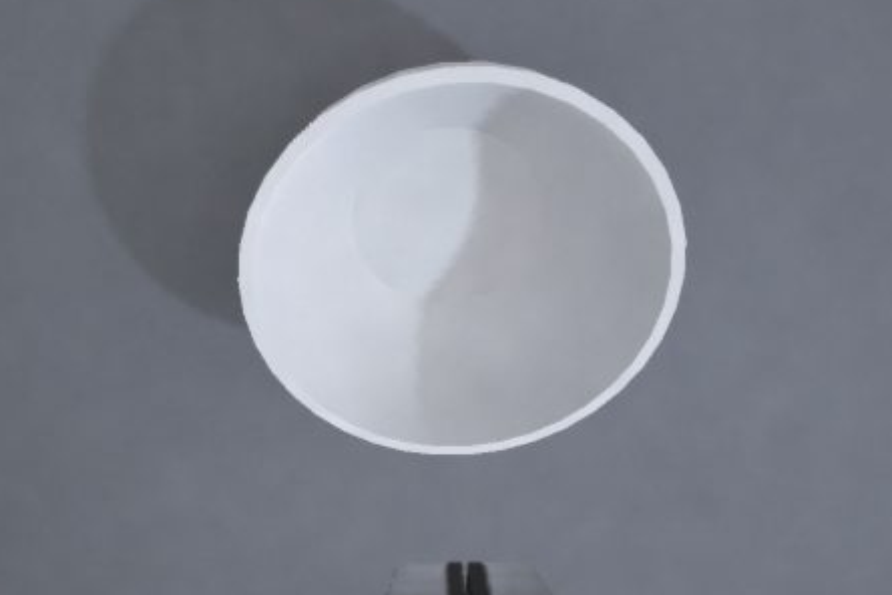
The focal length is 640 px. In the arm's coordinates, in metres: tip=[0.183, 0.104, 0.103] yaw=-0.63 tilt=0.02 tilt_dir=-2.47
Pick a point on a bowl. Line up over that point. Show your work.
Bowl: pixel (461, 258)
Spot straight below the gripper: (428, 231)
Gap right in the image: about 0.010 m
Gap up in the image: about -0.009 m
Image right, in the arm's axes = (cos(yaw), sin(yaw)) = (cos(-0.63), sin(-0.63)) = (0.808, -0.589)
Image up, in the arm's axes = (-sin(yaw), cos(yaw)) = (0.589, 0.808)
Move = gap right * image right + gap up * image up = 0.010 * (0.808, -0.589) + (-0.009) * (0.589, 0.808) = (0.003, -0.013) m
New position = tip + move = (0.183, 0.104) + (0.003, -0.013) = (0.186, 0.091) m
Length of the move = sqrt(0.003^2 + (-0.013)^2) = 0.013 m
Lined up to begin with (within 0.02 m)? 0.013 < 0.02, so yes
